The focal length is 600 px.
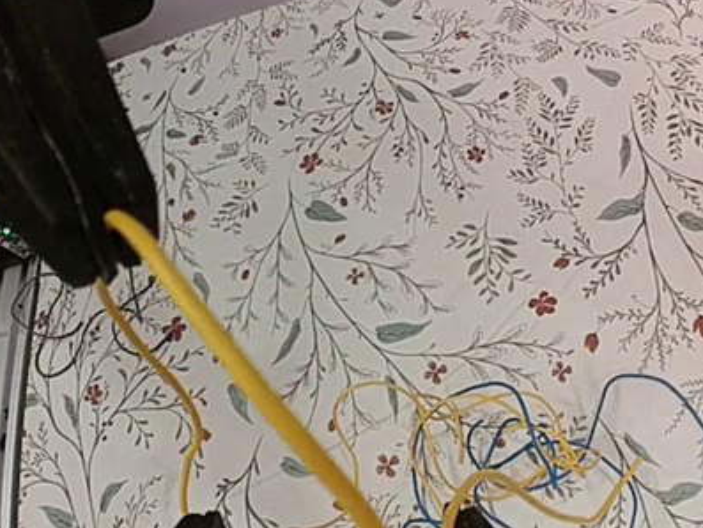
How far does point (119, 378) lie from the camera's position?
1.319 ft

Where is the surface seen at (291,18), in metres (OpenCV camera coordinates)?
(-0.059, -0.245, 0.569)

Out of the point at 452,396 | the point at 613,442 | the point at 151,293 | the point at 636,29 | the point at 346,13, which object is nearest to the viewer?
the point at 613,442

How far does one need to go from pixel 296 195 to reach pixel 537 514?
27.8 centimetres

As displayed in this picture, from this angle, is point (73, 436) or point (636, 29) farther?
point (636, 29)

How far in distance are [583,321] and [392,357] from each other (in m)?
0.120

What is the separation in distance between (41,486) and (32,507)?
17 mm

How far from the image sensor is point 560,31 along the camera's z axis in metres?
0.478

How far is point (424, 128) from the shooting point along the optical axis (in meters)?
0.455

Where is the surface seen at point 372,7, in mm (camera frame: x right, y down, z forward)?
(22, -246, 546)

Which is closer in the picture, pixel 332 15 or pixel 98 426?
pixel 98 426

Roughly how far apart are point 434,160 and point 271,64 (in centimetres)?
19.9

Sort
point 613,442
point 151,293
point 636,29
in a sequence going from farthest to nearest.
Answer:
1. point 636,29
2. point 151,293
3. point 613,442

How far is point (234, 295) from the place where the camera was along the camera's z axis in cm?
41.7

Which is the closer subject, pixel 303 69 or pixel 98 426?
pixel 98 426

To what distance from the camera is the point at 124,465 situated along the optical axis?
367mm

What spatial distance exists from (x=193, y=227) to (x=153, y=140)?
120mm

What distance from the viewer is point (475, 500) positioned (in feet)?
1.029

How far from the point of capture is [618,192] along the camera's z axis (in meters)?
0.388

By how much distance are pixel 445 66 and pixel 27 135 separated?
467mm

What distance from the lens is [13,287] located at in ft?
1.535

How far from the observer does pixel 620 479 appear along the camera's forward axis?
29.9 centimetres

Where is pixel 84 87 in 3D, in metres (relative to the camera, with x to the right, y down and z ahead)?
(-0.030, -0.020, 0.062)
